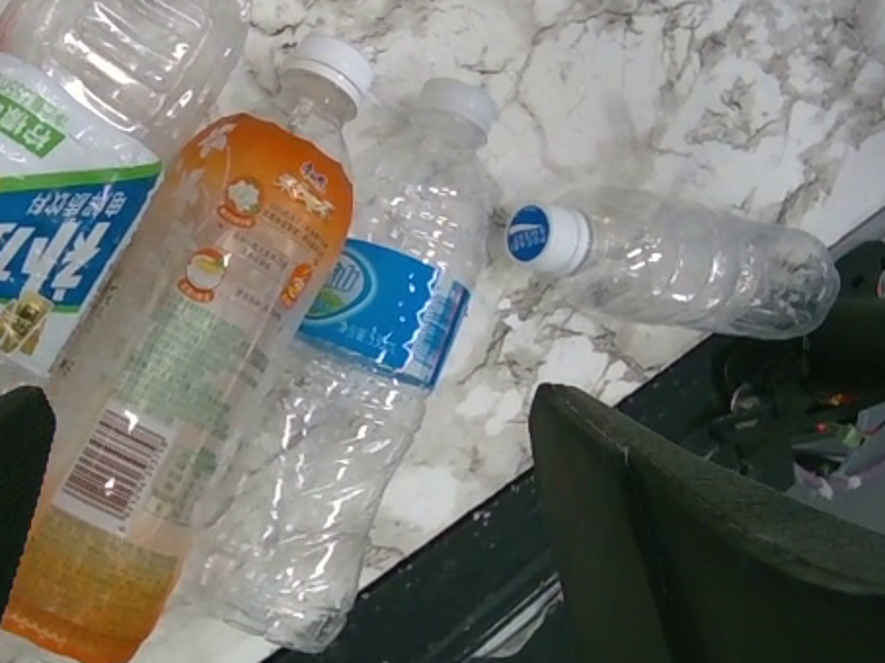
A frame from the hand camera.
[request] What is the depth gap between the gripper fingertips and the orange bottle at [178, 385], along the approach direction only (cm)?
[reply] 6.3 centimetres
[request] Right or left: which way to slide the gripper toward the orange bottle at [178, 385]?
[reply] left
